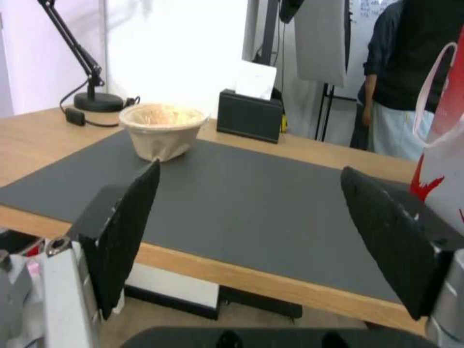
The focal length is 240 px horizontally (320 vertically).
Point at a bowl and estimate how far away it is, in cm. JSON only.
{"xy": [163, 129], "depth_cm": 42.4}
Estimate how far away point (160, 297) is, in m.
1.221
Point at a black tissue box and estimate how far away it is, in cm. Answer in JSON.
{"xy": [243, 116], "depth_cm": 72.6}
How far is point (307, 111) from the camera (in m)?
3.006
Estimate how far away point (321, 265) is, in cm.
31.2
